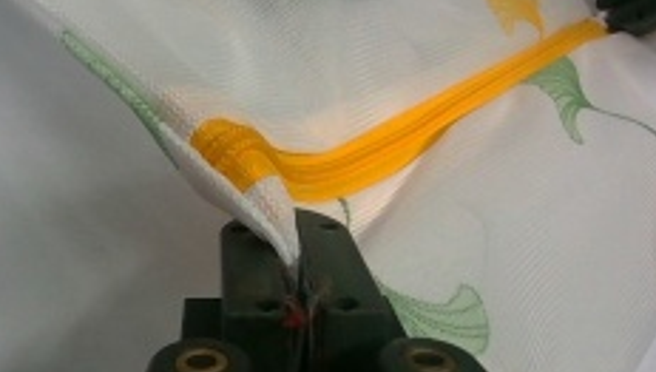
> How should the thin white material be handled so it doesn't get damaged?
Pull gently to avoid tearing it.
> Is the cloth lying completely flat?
No, it is bunched and folded.
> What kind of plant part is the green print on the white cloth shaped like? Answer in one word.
leaf
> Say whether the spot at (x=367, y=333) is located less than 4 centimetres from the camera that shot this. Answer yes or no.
No.
